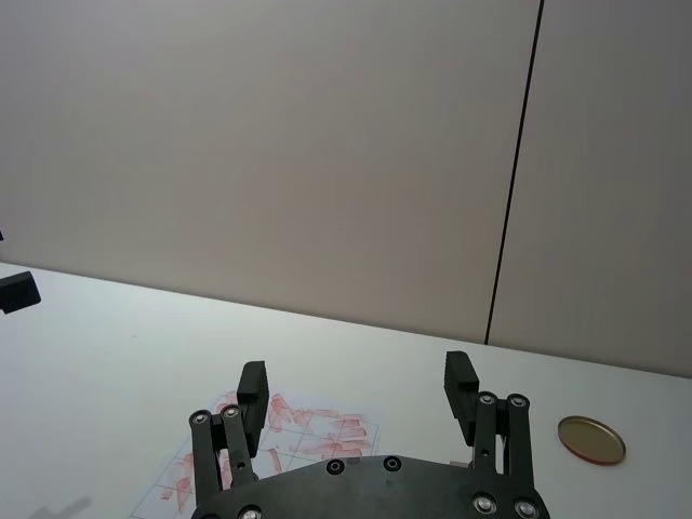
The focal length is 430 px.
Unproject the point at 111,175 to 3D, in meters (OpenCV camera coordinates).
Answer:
(-0.388, -0.141, 0.709)

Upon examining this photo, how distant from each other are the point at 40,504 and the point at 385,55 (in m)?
0.598

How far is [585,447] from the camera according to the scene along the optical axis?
45.9 cm

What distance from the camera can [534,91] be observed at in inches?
19.48

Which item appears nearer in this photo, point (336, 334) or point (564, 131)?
point (564, 131)

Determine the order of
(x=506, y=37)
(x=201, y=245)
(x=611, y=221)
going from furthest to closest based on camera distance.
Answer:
(x=201, y=245)
(x=611, y=221)
(x=506, y=37)

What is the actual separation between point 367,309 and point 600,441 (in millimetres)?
344

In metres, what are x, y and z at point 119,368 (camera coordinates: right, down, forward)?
(-0.297, 0.144, 0.561)

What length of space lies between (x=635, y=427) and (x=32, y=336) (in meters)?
0.806

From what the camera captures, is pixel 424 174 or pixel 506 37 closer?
pixel 506 37

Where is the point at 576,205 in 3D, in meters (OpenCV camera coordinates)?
(0.292, -0.067, 0.529)

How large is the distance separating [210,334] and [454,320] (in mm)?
366

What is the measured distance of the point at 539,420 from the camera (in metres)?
0.498

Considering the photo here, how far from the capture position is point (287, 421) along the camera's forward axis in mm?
489

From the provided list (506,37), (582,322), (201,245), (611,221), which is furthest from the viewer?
(201,245)

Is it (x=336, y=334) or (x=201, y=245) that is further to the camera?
(x=201, y=245)

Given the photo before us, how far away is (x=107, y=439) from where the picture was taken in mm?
459

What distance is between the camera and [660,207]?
50.4cm

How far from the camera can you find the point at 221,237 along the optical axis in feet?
2.287

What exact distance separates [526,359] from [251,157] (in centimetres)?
49.0

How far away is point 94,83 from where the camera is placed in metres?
0.651

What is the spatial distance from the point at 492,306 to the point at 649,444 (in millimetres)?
236

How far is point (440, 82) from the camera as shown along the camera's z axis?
520 mm
